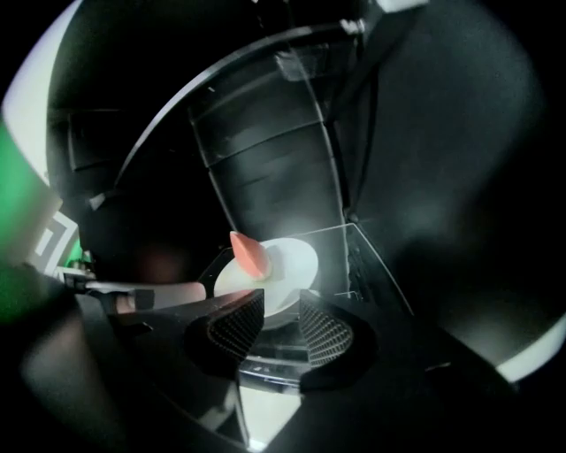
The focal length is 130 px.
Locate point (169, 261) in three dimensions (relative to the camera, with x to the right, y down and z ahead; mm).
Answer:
(-194, 62, 185)

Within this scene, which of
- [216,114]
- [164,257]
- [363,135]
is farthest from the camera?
[216,114]

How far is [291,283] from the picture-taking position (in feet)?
0.548

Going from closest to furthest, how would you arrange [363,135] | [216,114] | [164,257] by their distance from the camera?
[363,135] → [164,257] → [216,114]

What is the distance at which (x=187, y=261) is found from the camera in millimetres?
218

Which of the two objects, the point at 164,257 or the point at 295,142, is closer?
the point at 164,257

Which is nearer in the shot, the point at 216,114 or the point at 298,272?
the point at 298,272

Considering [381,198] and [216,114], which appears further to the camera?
[216,114]

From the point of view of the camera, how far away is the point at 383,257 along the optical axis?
13.9cm

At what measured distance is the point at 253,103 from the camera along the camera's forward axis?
0.209 m

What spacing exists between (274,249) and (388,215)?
17.9 centimetres

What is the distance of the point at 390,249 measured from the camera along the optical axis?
0.120 m

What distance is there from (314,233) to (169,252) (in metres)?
0.306

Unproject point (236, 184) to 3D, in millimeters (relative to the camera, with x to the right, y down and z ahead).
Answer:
(-107, -96, 295)

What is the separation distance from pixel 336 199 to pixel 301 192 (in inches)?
3.13

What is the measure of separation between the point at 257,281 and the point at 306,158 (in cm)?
23.9

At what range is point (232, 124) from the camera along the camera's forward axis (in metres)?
0.234

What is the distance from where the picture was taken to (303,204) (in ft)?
0.966

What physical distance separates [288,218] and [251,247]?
0.154 meters

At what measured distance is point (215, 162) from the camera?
0.914 feet

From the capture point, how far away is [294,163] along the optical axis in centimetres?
25.6

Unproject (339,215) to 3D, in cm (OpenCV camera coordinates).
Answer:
(13.0, -2.3, 29.2)

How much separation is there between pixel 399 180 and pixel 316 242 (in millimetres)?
260
